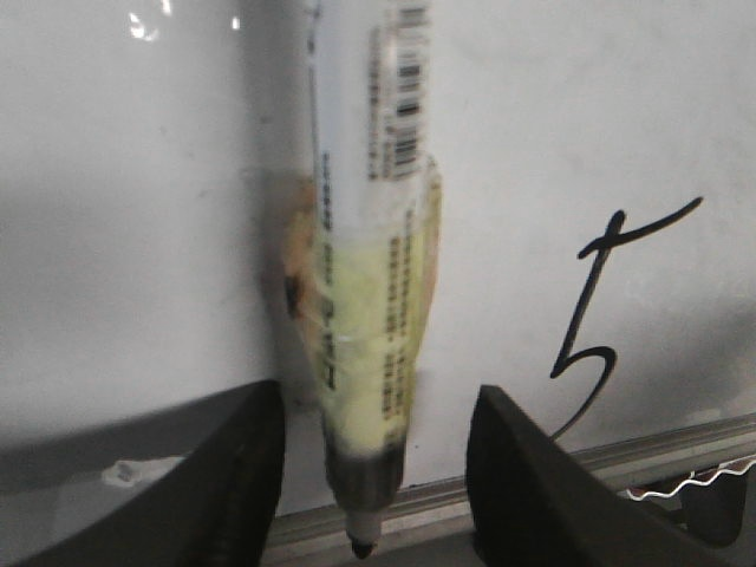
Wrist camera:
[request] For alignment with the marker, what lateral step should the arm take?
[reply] 0.002 m to the left.
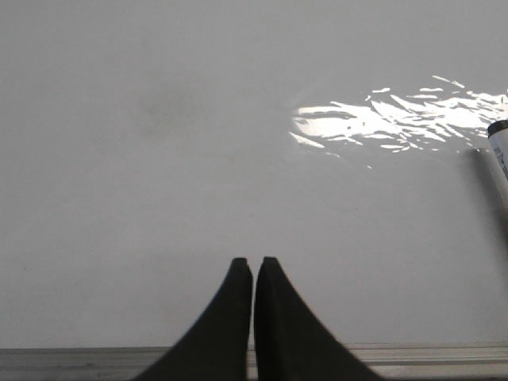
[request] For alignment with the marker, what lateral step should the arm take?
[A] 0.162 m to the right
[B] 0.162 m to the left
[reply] A
